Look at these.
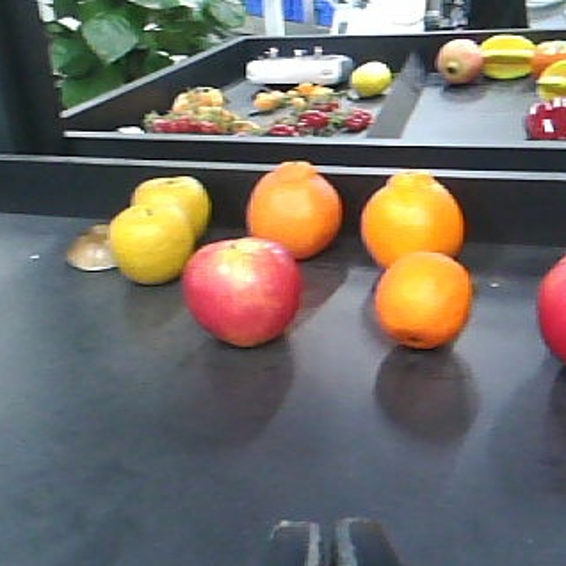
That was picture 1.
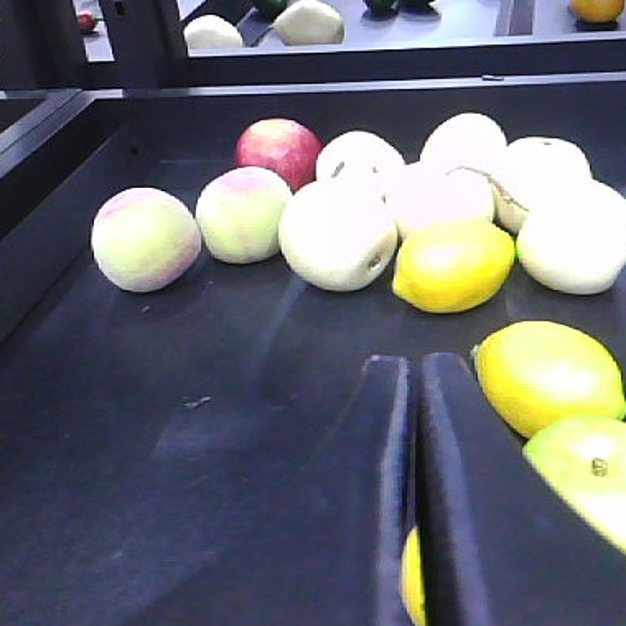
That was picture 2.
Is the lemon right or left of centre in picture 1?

left

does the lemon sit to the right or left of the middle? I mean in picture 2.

right

